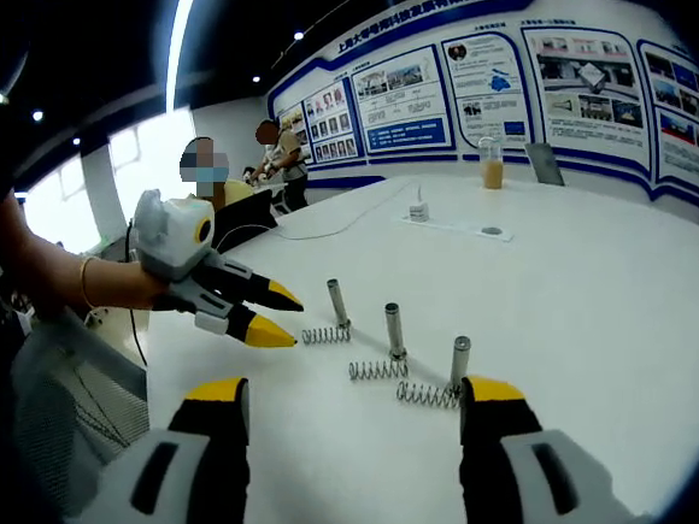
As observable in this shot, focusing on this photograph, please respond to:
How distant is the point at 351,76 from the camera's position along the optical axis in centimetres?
244.3

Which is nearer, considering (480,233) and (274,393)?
(274,393)

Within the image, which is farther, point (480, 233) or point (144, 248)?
point (480, 233)

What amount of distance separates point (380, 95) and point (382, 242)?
2.57m

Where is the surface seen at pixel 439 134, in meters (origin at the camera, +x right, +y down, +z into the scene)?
(0.840, -1.209, 2.069)

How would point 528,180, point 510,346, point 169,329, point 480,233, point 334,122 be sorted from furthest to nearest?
point 334,122
point 528,180
point 480,233
point 169,329
point 510,346

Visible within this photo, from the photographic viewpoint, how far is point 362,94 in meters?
2.48

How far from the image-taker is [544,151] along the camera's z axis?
2.876 feet

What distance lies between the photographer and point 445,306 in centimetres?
27.3

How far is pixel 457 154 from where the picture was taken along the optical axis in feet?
6.69

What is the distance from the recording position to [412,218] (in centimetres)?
54.0

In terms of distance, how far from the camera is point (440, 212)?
1.908ft

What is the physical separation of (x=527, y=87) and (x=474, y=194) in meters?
1.57

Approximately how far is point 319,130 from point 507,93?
8.733 ft

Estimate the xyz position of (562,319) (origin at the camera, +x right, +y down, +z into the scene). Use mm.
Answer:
(227, 62, 195)

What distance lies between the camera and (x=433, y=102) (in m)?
1.93

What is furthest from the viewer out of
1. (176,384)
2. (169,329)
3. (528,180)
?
(528,180)

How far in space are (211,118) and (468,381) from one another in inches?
205.79

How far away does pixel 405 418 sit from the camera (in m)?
0.16

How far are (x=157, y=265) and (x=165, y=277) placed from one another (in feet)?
0.05

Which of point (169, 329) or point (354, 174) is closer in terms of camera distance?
point (169, 329)

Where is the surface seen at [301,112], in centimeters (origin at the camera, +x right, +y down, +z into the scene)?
(-76.6, -236.0, 346.2)

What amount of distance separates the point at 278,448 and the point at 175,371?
0.617 ft
